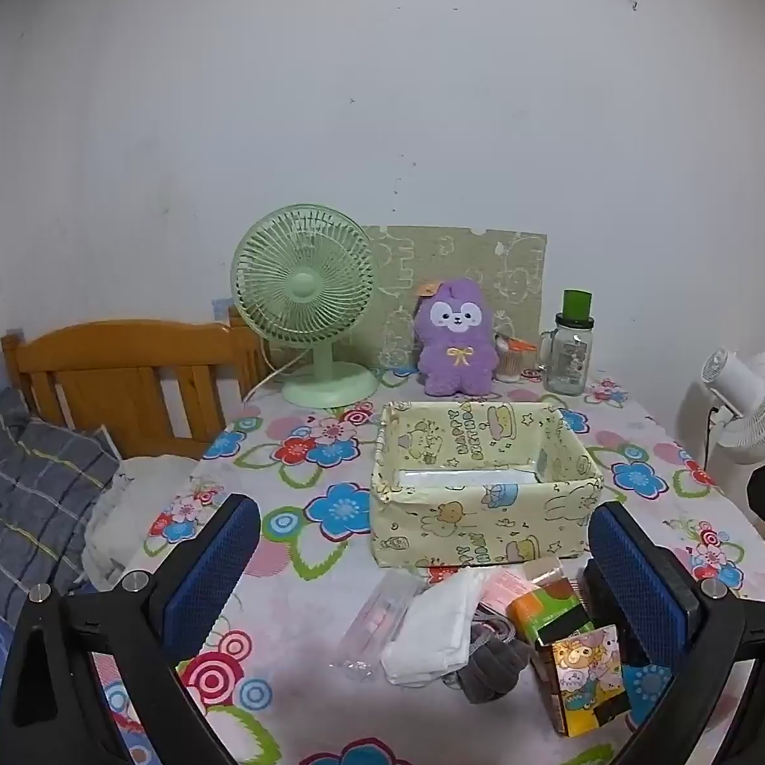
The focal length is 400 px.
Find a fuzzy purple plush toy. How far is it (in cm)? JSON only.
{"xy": [451, 320], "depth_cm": 68.7}
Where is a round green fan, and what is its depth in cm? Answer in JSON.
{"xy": [302, 267], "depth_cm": 51.2}
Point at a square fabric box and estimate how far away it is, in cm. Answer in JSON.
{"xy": [441, 470], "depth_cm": 45.8}
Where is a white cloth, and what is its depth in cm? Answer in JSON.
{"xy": [430, 645], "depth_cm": 21.4}
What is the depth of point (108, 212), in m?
0.63
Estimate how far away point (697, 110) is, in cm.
58.7
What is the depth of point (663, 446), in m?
0.53
